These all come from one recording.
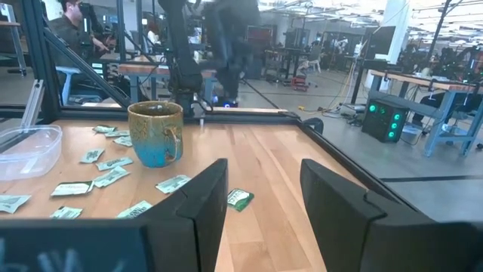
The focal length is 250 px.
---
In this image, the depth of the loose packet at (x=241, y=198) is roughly 0.407 m.
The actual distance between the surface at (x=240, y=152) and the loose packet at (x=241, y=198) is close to 0.181 m.
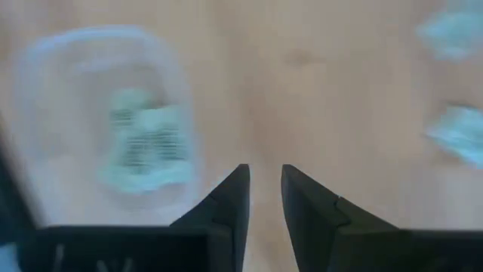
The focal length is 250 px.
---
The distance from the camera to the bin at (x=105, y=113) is 0.188 m.
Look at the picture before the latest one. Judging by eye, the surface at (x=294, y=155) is 0.583 m from the camera.
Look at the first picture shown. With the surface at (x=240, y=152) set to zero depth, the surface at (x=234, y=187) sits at -0.136 m.
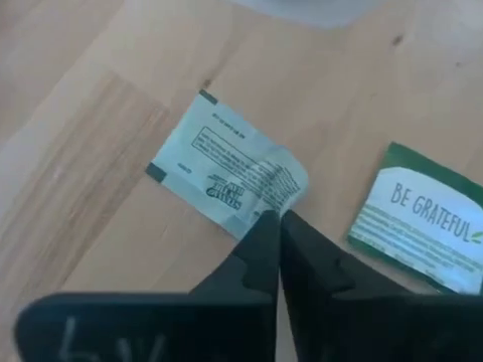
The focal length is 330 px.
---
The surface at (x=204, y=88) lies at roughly 0.115 m from the camera.
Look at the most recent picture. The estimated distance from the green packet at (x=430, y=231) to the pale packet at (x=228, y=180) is 0.068 m.
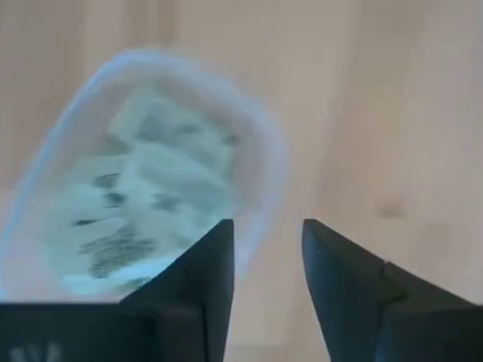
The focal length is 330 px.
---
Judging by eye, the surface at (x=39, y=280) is 0.183 m from the camera.
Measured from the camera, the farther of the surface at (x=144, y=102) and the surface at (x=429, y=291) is the surface at (x=144, y=102).
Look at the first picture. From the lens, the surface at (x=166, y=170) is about 0.470 m away.
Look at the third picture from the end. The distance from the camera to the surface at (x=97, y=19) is 0.180 m.
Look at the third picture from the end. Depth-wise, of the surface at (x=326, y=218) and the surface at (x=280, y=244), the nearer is the surface at (x=326, y=218).
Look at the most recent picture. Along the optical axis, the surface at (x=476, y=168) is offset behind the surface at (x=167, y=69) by 0.048 m.
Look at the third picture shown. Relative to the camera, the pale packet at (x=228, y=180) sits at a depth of 0.108 m.
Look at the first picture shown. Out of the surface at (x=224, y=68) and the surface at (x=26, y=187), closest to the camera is the surface at (x=26, y=187).
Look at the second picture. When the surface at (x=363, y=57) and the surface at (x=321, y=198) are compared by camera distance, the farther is the surface at (x=363, y=57).
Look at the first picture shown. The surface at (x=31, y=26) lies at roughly 0.591 m from the camera.
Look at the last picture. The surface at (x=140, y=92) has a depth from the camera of 0.172 m.
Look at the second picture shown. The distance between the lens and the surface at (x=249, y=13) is 0.180 m.
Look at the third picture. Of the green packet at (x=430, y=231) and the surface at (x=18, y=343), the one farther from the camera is the green packet at (x=430, y=231).
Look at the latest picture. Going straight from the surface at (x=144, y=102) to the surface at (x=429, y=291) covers 0.155 m.
